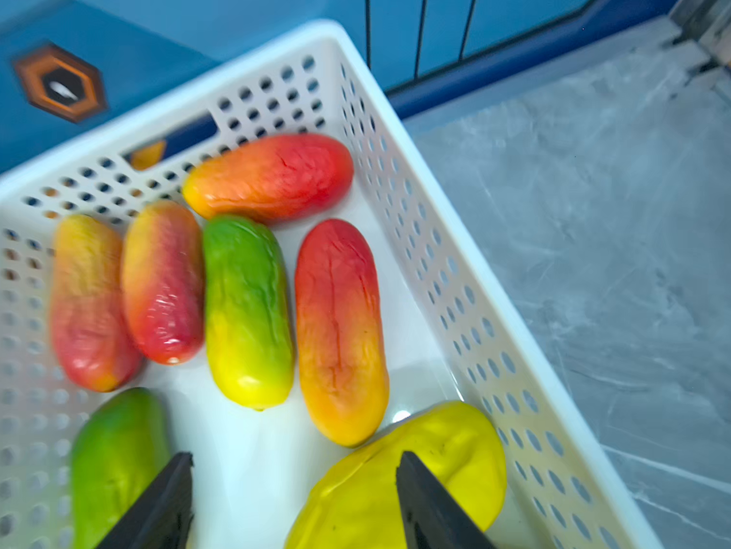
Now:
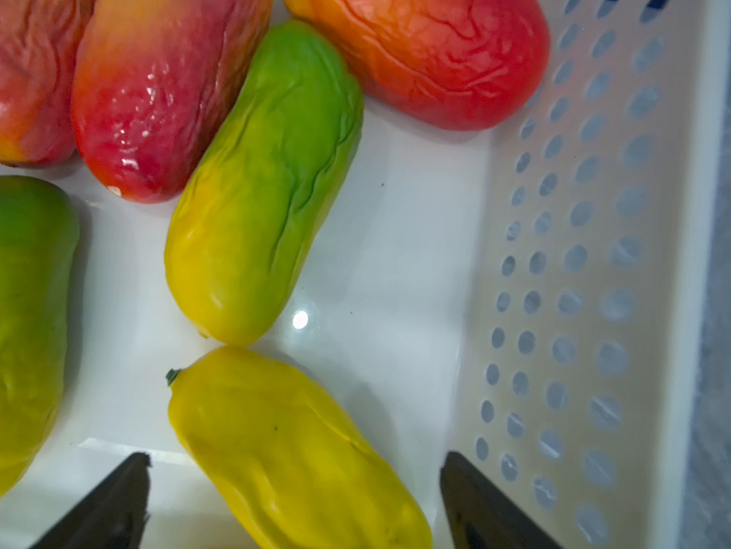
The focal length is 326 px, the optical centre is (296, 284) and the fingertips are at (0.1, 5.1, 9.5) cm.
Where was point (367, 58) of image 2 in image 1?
[257, 212]
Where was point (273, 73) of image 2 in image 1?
[220, 249]
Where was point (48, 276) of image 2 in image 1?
[153, 438]
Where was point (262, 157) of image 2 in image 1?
[239, 292]
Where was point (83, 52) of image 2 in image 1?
[126, 308]
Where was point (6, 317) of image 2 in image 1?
[138, 472]
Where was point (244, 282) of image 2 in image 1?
[266, 360]
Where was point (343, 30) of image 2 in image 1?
[238, 209]
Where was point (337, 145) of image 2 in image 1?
[272, 262]
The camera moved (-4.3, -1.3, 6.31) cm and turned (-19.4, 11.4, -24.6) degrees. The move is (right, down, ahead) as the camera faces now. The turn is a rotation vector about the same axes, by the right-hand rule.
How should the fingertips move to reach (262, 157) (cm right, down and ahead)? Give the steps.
In image 1: (239, 292)
Lens distortion: small
With the camera's turn undone = (239, 292) rotated by (19.4, -11.4, 24.6) degrees = (192, 135)
Parallax in x = 192 - 262 = -70 px
Pixels from centre = 192 - 296 = -104 px
Depth = (focal length * move right - pixels from centre * move ahead) / parallax = (326 * (-4.3) - (-104) * 6.31) / (-70) = (-1401.8 - (-656.24)) / (-70) = -745.56 / (-70) = 10.7 cm
Right of the camera ≈ -1.1 cm
Down from the camera ≈ -3.8 cm
Offset = (right, down, depth) - fingertips = (-1.1, -3.8, 10.7) - (0.1, 5.1, 9.5) = (-1.2, -8.9, 1.2) cm
If I closed now, would that point be between the fingertips? no
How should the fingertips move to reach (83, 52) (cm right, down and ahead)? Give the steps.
In image 1: (126, 308)
Lens distortion: small, but non-square pixels can throw off triangulation
Estimated depth ≈ 11.5 cm
Right of the camera ≈ -7.5 cm
Down from the camera ≈ -7.6 cm
Offset = (right, down, depth) - fingertips = (-7.5, -7.6, 11.5) - (0.1, 5.1, 9.5) = (-7.6, -12.7, 2.0) cm
If I closed now, would that point be between the fingertips? no
